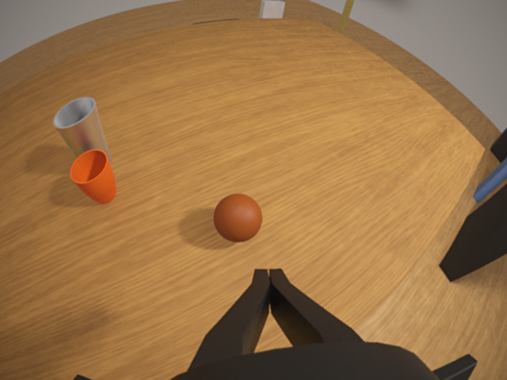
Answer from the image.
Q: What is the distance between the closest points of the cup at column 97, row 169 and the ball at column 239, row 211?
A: 14.1cm
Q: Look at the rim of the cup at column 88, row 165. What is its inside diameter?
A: 5.2cm
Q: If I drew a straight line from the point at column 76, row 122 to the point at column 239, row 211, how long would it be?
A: 27.4cm
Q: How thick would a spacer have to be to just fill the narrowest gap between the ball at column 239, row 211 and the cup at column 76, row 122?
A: 19.0cm
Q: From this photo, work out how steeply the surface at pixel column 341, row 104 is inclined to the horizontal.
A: 0°
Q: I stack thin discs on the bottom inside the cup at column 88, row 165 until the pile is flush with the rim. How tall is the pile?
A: 6.2cm
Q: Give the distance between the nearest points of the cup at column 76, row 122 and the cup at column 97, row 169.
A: 1.0cm
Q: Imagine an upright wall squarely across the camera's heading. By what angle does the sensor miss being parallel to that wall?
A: 55°
